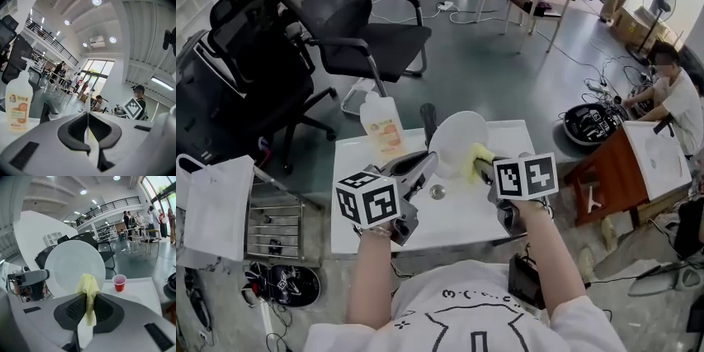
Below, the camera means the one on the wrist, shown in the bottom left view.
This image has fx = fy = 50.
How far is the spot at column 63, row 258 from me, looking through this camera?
Roughly 0.132 metres.
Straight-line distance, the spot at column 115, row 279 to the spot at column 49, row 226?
The distance is about 3.425 metres.
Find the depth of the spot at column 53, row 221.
2.333 metres.
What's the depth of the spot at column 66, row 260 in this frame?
It's 0.132 metres away.
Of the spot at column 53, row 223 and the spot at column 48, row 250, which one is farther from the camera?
The spot at column 53, row 223.
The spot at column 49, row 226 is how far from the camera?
2.180 metres or so.
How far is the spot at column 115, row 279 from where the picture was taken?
I'd estimate 0.281 metres.
